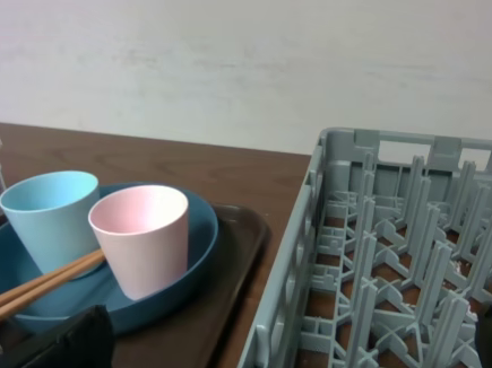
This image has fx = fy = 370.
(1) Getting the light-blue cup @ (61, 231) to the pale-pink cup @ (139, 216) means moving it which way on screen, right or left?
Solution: right
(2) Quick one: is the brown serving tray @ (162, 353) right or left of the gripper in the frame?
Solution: left
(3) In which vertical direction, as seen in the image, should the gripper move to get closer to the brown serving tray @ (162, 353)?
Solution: down
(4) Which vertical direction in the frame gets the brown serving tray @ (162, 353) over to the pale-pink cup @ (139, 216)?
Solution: up
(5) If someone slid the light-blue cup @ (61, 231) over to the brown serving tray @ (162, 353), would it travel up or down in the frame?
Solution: down
